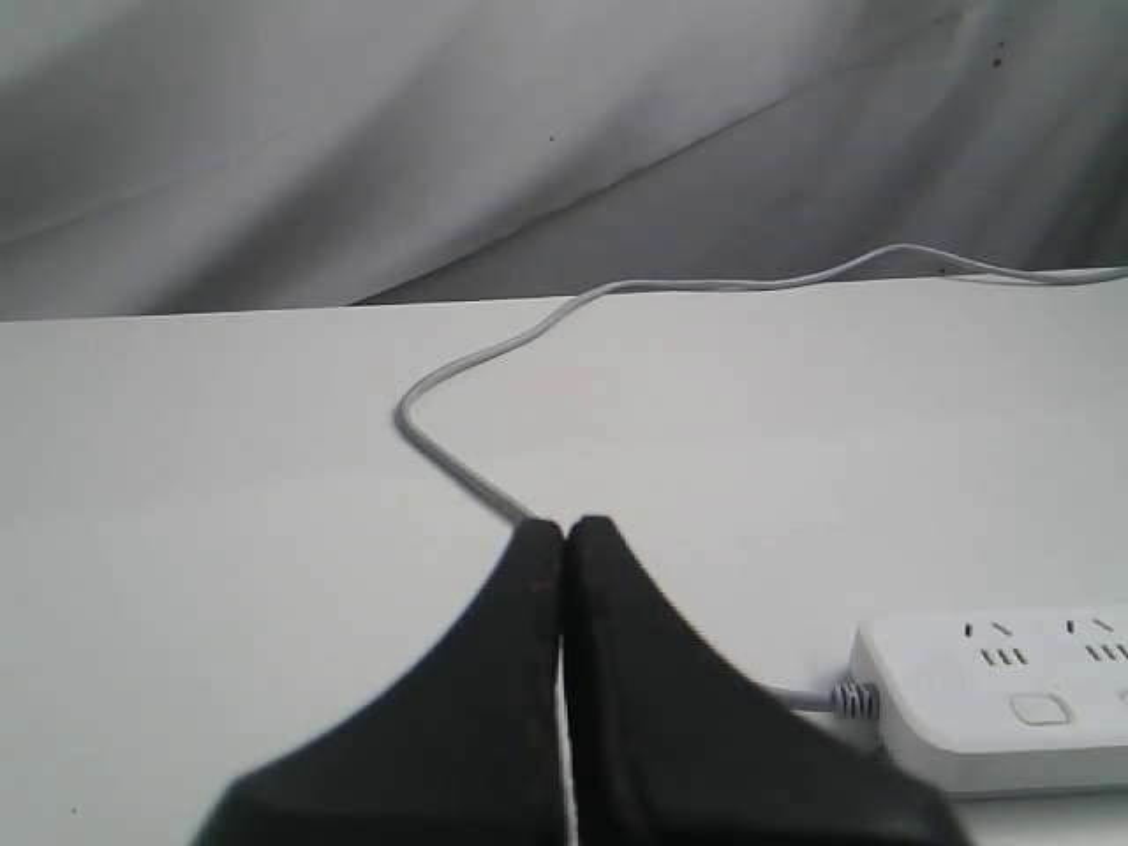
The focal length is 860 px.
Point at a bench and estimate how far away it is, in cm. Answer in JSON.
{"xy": [214, 531], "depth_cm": 44.0}
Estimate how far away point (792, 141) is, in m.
0.965
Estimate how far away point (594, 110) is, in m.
0.892
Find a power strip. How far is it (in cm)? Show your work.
Position in the image: (998, 698)
Edges: (986, 612), (993, 795)
Size in pixels = √((993 − 986)² + (795 − 612)²) = 183 px
Real size ≈ 6.5 cm
Distance from the camera = focal length × real size / size in pixels = 860 × 6.5 / 183 = 30.5 cm
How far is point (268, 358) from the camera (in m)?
0.605
